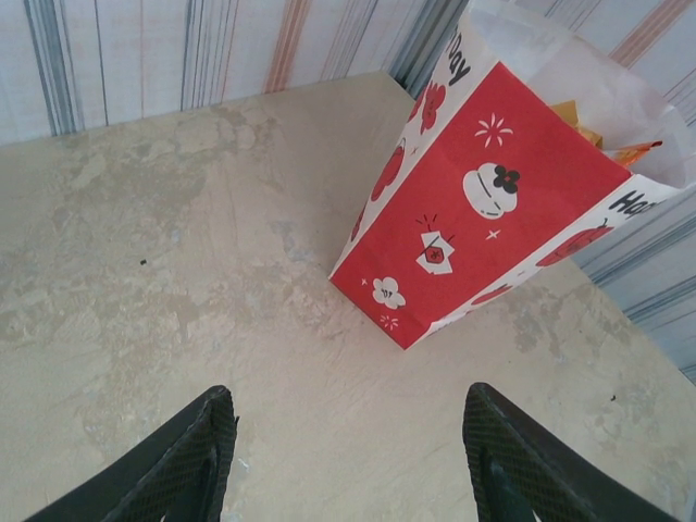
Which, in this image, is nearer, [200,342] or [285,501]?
[285,501]

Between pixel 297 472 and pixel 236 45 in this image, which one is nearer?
pixel 297 472

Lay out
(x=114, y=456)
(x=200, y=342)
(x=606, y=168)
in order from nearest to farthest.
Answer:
(x=606, y=168) < (x=114, y=456) < (x=200, y=342)

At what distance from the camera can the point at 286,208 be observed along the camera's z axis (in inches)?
19.00

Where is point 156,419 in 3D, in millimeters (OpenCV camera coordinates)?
(-142, 122, 319)

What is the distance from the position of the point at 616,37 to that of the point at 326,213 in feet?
1.466

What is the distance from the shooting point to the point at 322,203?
0.507 m

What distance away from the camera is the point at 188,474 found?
0.076 meters

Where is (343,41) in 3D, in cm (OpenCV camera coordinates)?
(-0.1, -30.9, 60.2)

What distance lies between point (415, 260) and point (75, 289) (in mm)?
285

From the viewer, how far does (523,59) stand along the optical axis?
1.320 ft

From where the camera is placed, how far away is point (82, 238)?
37.4cm

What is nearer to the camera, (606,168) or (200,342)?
(606,168)

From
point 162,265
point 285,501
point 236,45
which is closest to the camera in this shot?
point 285,501

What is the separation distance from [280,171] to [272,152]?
30mm

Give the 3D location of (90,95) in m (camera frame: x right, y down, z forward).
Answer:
(-0.249, -0.161, 0.414)

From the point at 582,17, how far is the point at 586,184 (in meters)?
0.449

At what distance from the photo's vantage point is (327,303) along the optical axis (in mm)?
433

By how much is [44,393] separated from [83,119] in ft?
0.902

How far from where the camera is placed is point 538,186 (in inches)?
10.79

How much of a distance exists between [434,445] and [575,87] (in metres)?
0.360

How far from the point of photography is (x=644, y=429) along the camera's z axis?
50.3cm

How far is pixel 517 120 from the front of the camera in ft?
0.866
